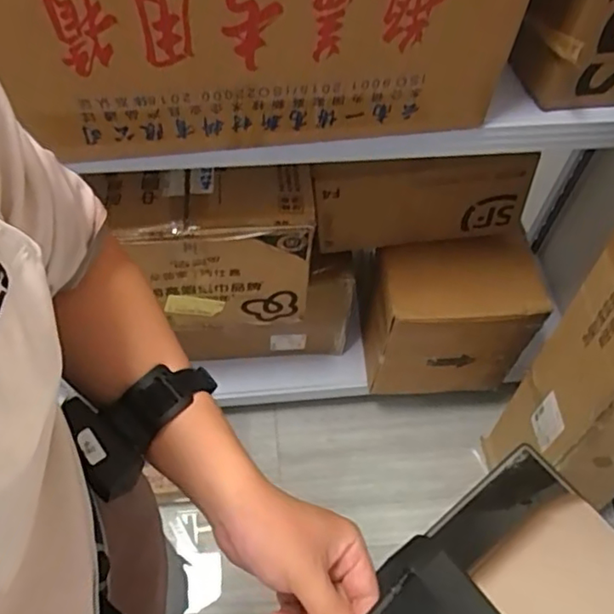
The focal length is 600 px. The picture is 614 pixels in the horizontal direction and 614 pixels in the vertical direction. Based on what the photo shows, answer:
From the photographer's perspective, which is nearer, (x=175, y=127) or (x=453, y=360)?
(x=175, y=127)

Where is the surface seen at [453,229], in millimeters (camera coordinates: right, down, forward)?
(286, -152, 1176)

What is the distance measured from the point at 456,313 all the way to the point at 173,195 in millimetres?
554

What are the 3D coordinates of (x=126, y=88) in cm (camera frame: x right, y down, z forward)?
(-19.4, -23.4, 64.8)

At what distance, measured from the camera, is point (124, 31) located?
0.59 metres

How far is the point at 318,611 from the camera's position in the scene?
365 mm

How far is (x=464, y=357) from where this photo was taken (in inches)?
50.61

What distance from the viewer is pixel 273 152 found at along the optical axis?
77.0cm

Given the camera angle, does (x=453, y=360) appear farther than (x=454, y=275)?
Yes

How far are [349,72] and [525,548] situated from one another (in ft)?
1.67

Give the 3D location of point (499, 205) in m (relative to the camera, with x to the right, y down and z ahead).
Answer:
(0.360, -0.190, 1.129)

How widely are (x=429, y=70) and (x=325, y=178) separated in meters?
0.37

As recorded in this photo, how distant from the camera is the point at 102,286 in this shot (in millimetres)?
415

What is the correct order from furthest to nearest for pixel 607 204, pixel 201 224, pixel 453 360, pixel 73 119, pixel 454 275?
pixel 607 204 → pixel 453 360 → pixel 454 275 → pixel 201 224 → pixel 73 119

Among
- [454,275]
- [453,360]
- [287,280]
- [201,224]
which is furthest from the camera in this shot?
[453,360]

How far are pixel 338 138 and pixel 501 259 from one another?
0.57 meters

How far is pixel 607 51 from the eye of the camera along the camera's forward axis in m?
0.72

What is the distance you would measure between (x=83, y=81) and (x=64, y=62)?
26mm

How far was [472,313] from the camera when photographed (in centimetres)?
113.2

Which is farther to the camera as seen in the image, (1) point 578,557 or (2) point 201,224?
(2) point 201,224

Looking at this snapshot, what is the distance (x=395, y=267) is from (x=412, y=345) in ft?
0.64

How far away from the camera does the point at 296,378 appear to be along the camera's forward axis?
4.877 feet

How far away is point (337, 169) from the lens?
1.02 meters
